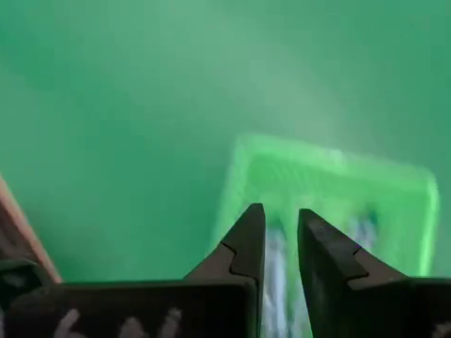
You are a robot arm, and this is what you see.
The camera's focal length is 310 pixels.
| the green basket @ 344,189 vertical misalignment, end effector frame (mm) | down: 30 |
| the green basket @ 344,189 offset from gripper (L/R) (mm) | right: 53 |
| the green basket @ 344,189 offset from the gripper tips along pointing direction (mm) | 95 |
